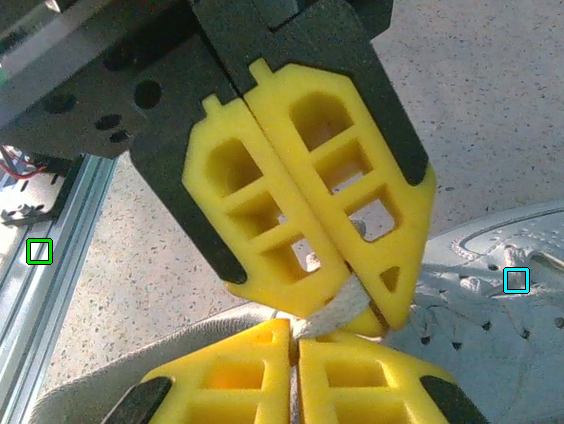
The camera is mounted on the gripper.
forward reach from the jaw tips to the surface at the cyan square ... 1.8 inches
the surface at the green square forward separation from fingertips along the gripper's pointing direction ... 8.4 inches
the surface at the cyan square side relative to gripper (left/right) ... Right
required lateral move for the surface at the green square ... Left
